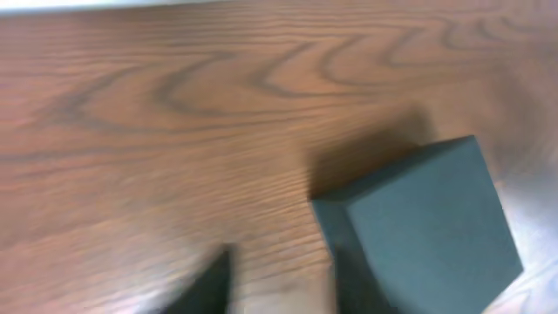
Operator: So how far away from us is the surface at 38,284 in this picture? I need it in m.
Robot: 0.252 meters.
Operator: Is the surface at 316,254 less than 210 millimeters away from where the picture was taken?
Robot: Nope.
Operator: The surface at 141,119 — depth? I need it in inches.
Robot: 11.6 inches.
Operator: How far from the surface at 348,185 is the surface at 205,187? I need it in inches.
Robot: 6.8 inches.
